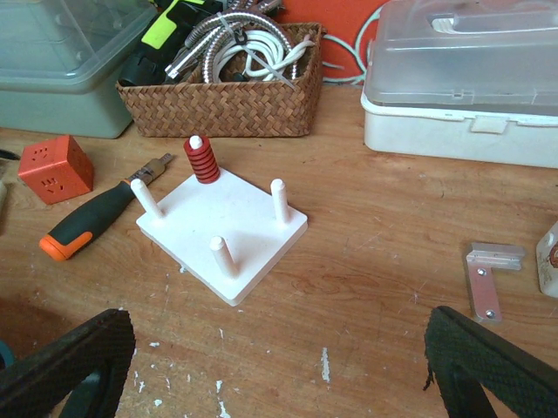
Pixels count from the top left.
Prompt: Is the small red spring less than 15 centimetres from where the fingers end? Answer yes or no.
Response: no

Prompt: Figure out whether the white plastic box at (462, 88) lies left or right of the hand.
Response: right

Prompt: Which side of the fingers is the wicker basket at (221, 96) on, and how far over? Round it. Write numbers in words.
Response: eight centimetres left

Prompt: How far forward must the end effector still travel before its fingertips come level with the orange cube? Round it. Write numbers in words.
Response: thirty-one centimetres

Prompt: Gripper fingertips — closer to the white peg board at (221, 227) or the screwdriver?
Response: the white peg board

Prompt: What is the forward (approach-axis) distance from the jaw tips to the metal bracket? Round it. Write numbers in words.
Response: eighteen centimetres

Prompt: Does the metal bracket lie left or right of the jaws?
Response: right

